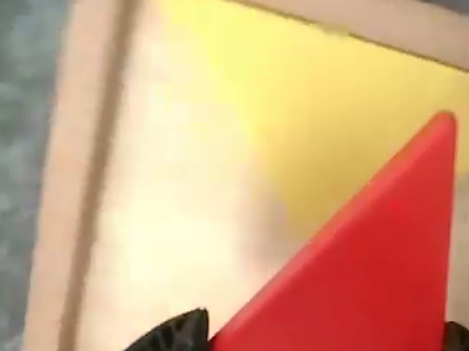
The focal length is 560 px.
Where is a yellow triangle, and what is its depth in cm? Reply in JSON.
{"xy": [328, 102], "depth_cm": 12.8}
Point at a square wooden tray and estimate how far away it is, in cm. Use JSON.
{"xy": [116, 269], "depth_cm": 15.0}
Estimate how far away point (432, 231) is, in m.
0.104
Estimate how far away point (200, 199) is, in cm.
14.4
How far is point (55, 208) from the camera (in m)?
0.143
